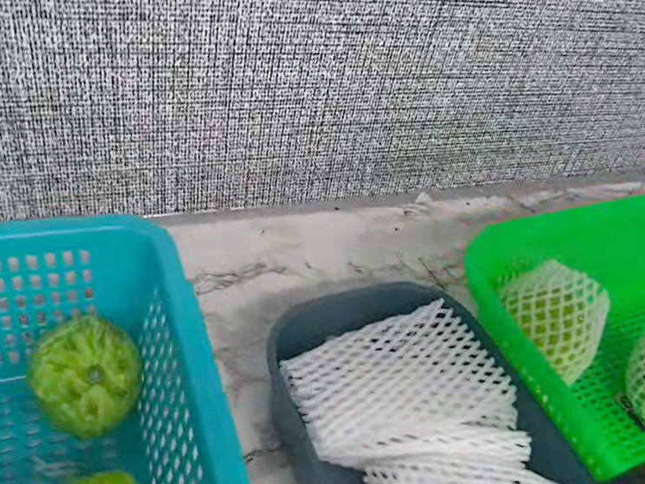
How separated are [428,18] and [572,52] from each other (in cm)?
18.4

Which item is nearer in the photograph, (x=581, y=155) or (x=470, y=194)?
(x=470, y=194)

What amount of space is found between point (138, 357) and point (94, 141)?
21.4cm

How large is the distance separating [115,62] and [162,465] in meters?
0.296

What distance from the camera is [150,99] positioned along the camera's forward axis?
1.589 ft

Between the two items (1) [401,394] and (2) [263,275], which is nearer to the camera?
(1) [401,394]

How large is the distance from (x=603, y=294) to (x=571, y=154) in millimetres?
341

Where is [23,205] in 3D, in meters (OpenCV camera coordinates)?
(-0.264, -0.029, 0.490)

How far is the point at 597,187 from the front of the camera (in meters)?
0.741

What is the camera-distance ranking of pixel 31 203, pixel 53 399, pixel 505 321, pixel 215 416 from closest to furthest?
pixel 215 416 < pixel 53 399 < pixel 505 321 < pixel 31 203

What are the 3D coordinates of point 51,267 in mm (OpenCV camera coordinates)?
(-170, 16, 347)

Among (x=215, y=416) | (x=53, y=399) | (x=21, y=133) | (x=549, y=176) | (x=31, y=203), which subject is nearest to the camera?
(x=215, y=416)

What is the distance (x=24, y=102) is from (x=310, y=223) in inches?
10.58

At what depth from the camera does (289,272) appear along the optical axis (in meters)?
0.510

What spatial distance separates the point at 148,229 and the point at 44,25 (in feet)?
0.583

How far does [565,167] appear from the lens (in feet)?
2.464

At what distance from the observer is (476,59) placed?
1.953 ft

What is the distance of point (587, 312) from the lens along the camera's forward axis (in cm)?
43.1

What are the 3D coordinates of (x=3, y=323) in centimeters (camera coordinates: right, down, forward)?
(-20.7, 5.0, 35.2)

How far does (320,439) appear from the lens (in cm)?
32.0

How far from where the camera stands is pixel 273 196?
59.4 cm

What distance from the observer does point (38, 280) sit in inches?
13.70

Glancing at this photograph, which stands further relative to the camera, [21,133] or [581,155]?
[581,155]
